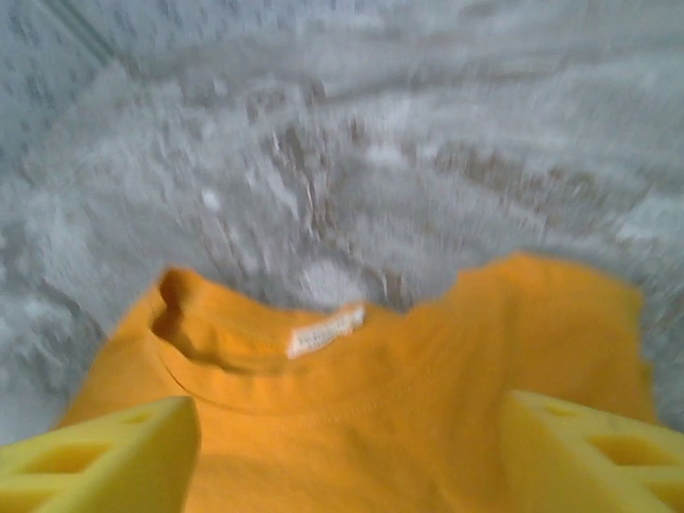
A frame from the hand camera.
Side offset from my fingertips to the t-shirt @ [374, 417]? Approximately 0.5 in right.
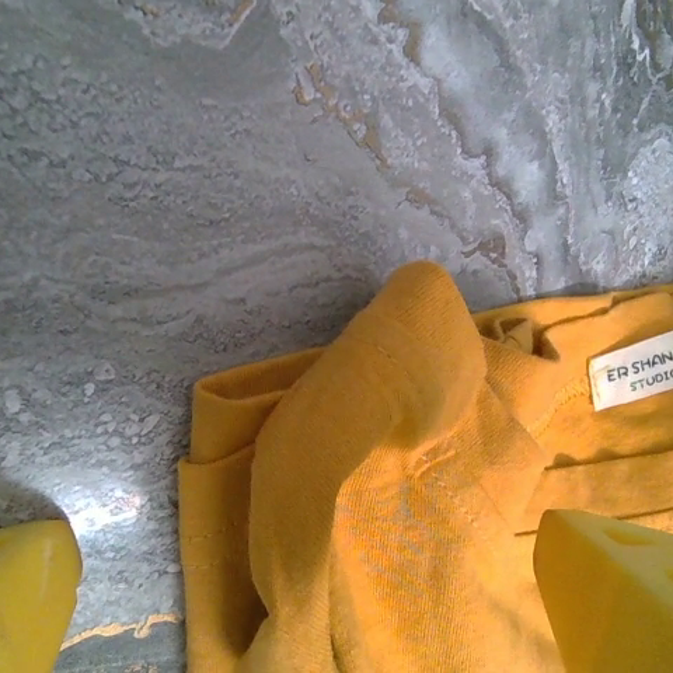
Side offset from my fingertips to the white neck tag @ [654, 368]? Approximately 4.2 in right.
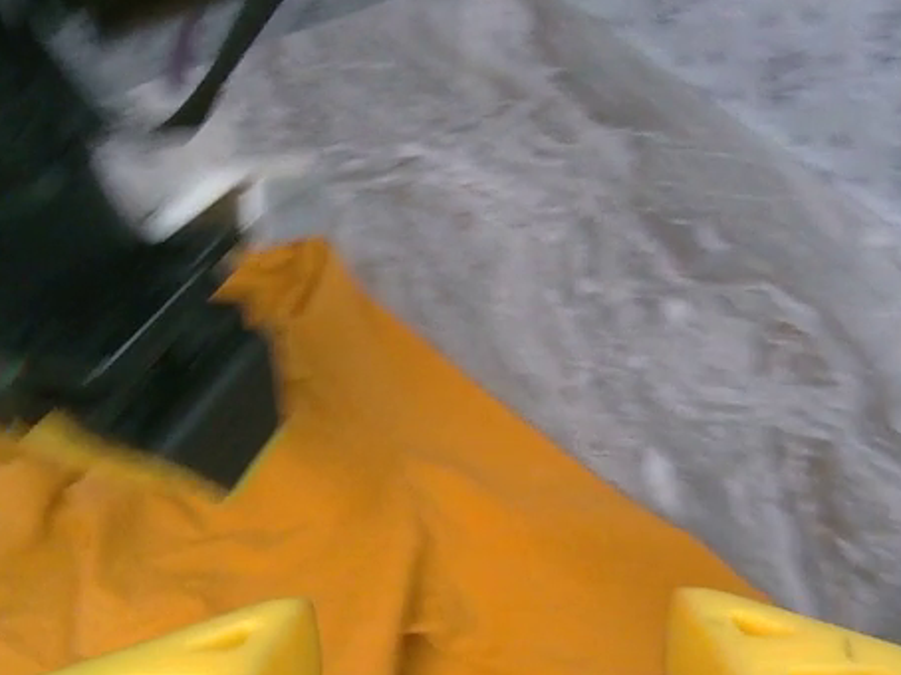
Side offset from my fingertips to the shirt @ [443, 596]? Approximately 0.7 in left.
